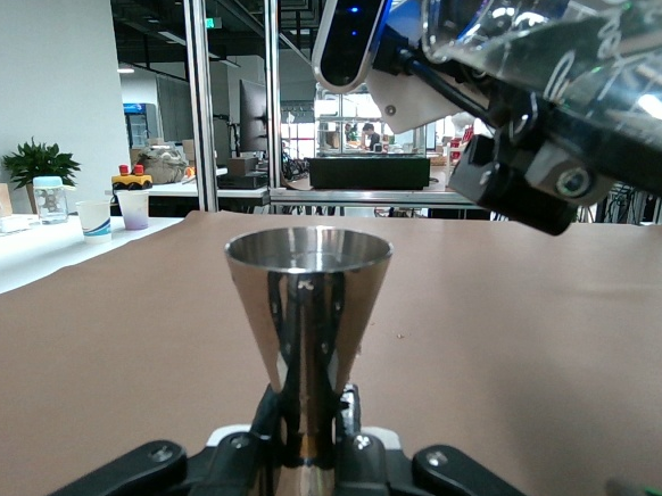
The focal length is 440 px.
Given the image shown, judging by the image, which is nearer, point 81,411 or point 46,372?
point 81,411

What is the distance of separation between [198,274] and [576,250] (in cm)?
67.8

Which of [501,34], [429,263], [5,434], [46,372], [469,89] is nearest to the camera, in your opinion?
[501,34]

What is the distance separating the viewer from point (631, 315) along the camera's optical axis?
20.49 inches

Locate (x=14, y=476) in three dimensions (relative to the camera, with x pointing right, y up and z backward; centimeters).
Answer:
(-20.2, -14.5, -27.9)

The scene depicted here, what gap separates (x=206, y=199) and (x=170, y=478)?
1.161 m

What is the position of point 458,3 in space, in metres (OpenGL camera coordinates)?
(0.050, 0.096, -0.173)

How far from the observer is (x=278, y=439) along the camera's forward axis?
0.133m

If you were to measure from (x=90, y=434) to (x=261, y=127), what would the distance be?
1.906 metres

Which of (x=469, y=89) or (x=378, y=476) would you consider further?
(x=469, y=89)

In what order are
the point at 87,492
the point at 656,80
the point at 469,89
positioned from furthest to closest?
1. the point at 469,89
2. the point at 656,80
3. the point at 87,492

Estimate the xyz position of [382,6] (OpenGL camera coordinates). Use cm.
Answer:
(2.5, 11.6, -21.3)

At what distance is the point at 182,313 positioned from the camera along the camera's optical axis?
0.539m

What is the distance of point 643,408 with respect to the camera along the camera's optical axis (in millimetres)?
340

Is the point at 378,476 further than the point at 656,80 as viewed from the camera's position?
No

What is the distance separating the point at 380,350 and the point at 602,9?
354 mm

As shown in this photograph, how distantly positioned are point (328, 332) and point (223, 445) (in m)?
0.045

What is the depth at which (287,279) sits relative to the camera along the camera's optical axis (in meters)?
0.097

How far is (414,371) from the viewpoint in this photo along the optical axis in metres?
0.401

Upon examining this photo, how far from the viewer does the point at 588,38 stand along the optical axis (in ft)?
0.462

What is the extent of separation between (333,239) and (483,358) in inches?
13.41

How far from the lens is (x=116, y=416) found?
1.109ft

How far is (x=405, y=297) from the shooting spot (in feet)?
1.926
